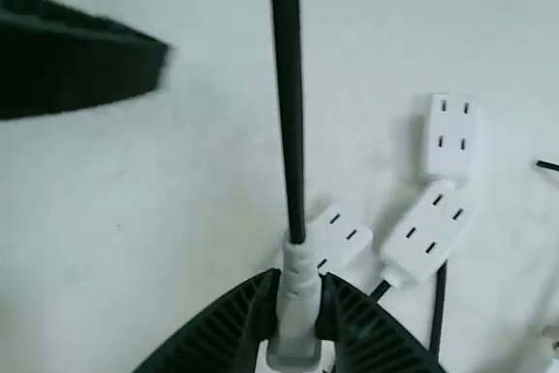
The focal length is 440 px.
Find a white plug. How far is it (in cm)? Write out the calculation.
Pixel: (424, 236)
Edges: (387, 281), (462, 194)
Size in pixels = √((462 − 387)² + (281 − 194)²) = 115 px
True size ≈ 6.1 cm
Depth = focal length × true size ÷ size in pixels = 440 × 6.1 ÷ 115 = 23.3 cm
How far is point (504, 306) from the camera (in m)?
0.223
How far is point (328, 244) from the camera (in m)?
0.231
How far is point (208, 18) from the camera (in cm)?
33.4
